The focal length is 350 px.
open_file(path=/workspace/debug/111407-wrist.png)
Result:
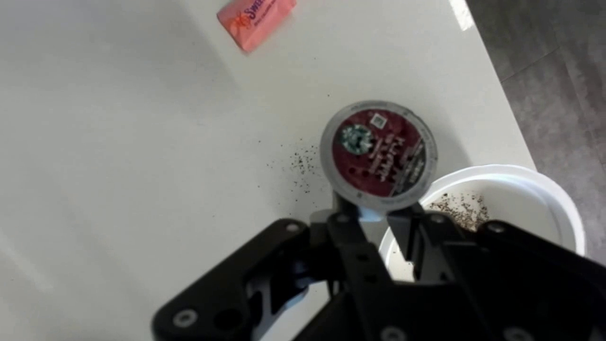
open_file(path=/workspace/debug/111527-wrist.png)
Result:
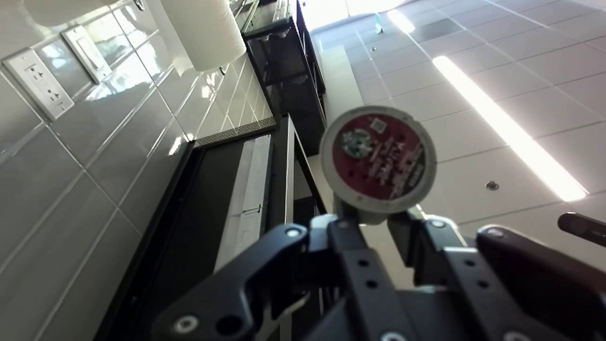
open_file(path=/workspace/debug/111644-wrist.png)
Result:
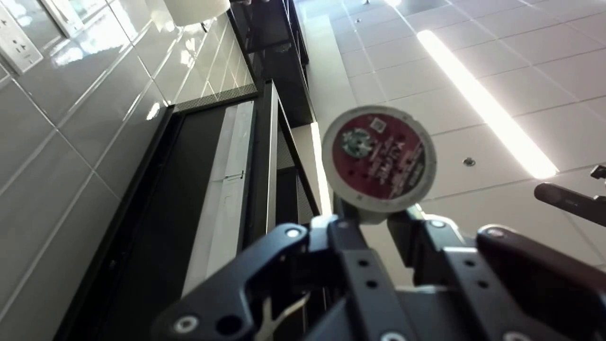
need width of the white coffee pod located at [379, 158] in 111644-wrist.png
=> About 4 cm, judging by the image.
